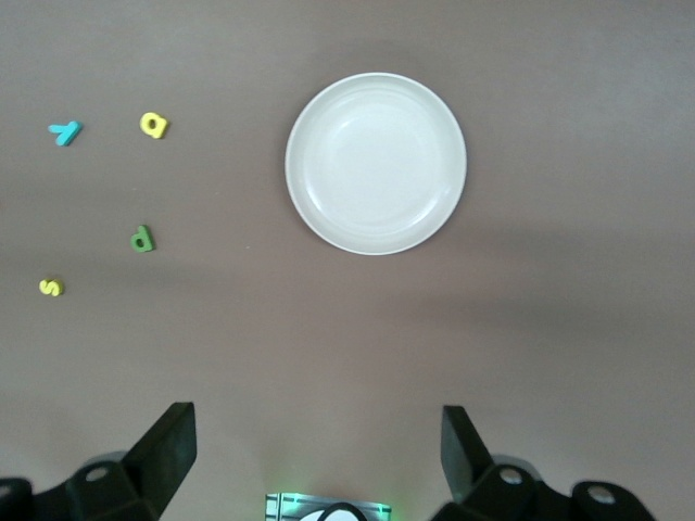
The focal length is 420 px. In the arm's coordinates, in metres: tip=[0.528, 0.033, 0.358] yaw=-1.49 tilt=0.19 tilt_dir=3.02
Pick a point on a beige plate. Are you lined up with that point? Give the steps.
Beige plate: at (376, 164)
Going straight down, the gripper lands at: (349, 225)
Offset right in the picture ≈ 0.032 m
Offset up in the picture ≈ 0.071 m
Picture right, in the arm's axes = (cos(yaw), sin(yaw)) = (cos(-1.49), sin(-1.49)) = (0.081, -0.997)
Picture up, in the arm's axes = (-sin(yaw), cos(yaw)) = (0.997, 0.081)
Move = offset right × picture right + offset up × picture up = 0.032 × (0.081, -0.997) + 0.071 × (0.997, 0.081) = (0.073, -0.026) m
Target = tip + move = (0.528, 0.033) + (0.073, -0.026) = (0.601, 0.007) m
Length of the move = √(0.073² + (-0.026)²) = 0.077 m
Lined up (within 0.02 m)? 0.077 ≥ 0.02, so no
